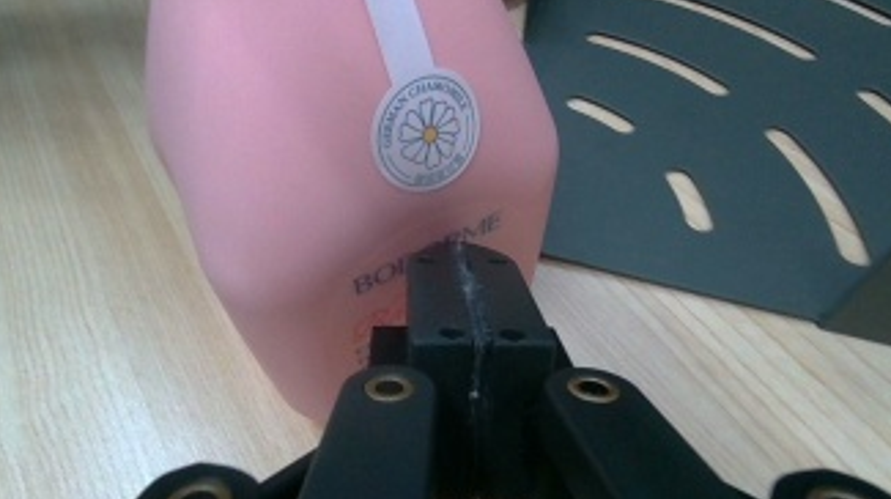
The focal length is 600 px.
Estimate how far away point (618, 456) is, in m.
0.060
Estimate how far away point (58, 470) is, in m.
0.148
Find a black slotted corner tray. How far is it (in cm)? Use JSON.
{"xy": [870, 6], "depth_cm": 23.3}
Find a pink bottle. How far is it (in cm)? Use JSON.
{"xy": [355, 127], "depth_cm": 9.0}
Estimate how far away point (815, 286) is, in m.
0.161
